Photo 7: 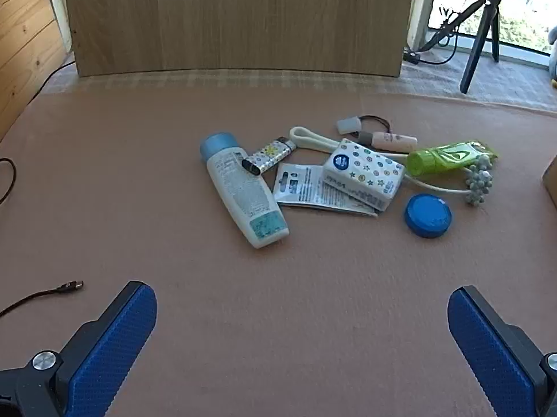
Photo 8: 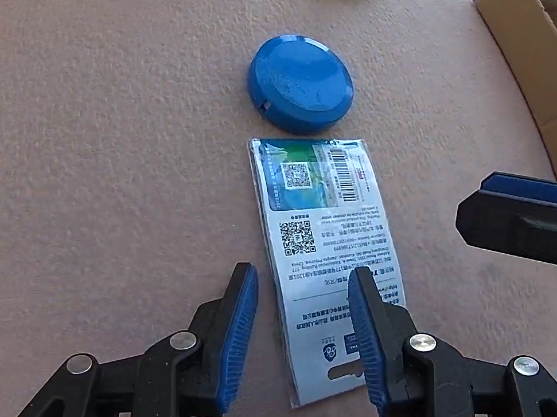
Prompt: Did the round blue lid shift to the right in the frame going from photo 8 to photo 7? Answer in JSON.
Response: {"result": "yes"}

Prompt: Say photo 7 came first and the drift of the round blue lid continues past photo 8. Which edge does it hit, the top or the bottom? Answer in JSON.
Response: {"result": "the top"}

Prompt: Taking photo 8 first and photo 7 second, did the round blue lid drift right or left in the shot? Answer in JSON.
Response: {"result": "right"}

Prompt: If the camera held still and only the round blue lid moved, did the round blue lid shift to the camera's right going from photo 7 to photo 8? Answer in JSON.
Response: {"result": "no"}

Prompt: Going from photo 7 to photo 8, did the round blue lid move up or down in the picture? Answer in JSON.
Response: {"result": "up"}

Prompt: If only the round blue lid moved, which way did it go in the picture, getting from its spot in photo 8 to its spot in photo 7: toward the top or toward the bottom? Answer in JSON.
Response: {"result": "toward the bottom"}

